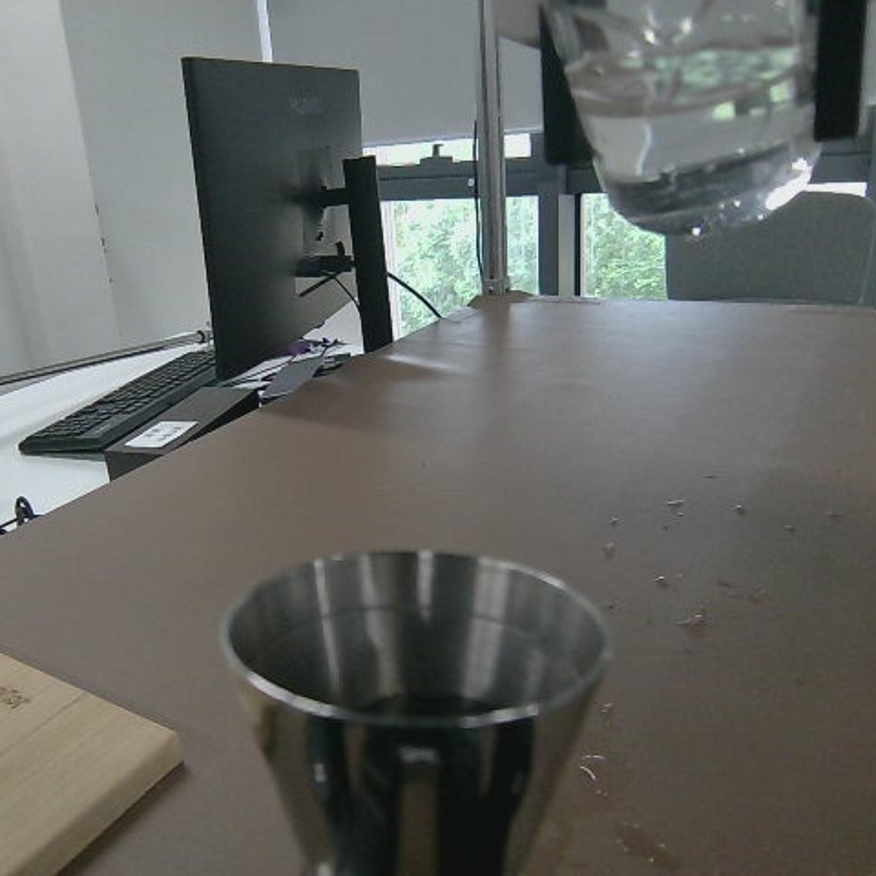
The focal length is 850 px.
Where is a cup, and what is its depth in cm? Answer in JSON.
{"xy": [690, 103], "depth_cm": 16.6}
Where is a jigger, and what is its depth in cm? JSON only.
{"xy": [415, 694], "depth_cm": 12.4}
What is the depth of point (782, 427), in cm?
71.6
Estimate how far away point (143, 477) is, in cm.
74.9
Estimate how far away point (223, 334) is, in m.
0.88
